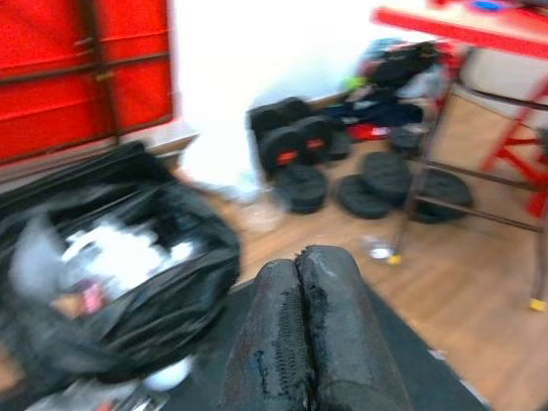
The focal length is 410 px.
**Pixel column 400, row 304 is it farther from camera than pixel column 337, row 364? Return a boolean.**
true

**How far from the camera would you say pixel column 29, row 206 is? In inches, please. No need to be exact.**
approx. 33 in

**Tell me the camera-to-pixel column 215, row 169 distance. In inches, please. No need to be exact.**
approx. 51 in

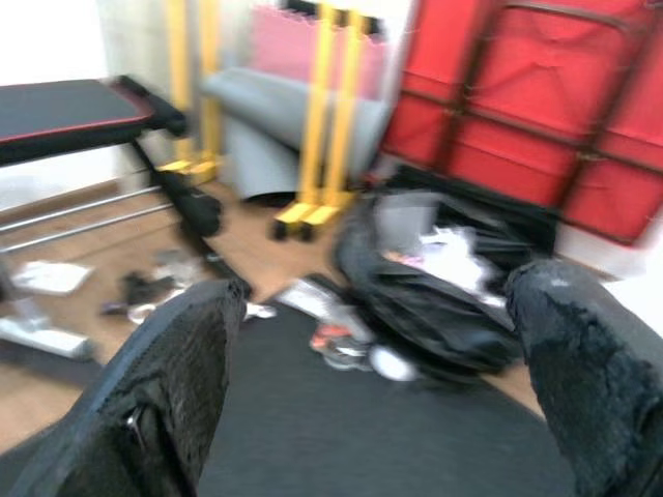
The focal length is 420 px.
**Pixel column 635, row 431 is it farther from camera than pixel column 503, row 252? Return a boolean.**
false

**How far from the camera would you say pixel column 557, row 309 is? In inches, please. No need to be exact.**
approx. 3 in

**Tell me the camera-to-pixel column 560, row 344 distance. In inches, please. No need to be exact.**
approx. 3 in

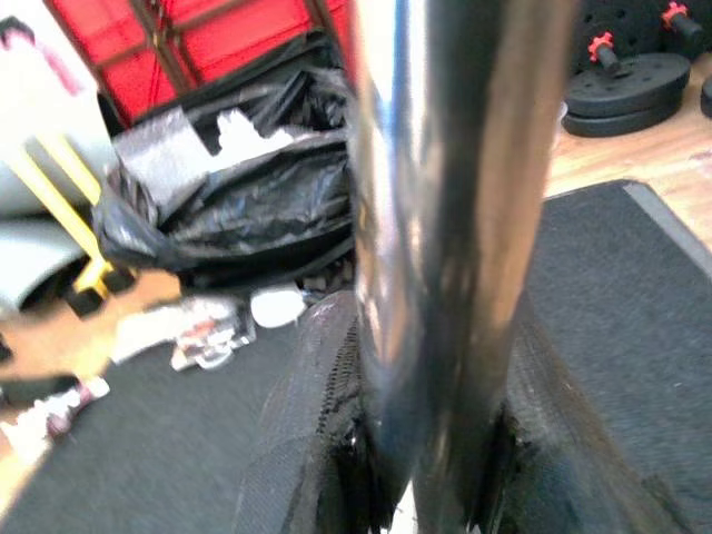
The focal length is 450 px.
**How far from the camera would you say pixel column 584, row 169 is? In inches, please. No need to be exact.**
approx. 29 in

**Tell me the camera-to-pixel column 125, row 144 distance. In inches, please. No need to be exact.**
approx. 30 in

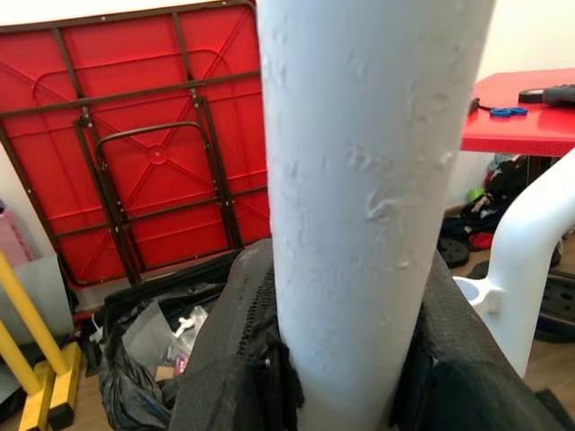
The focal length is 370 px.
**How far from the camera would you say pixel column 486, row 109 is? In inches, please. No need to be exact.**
approx. 32 in

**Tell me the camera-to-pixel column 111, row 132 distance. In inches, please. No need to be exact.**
approx. 45 in

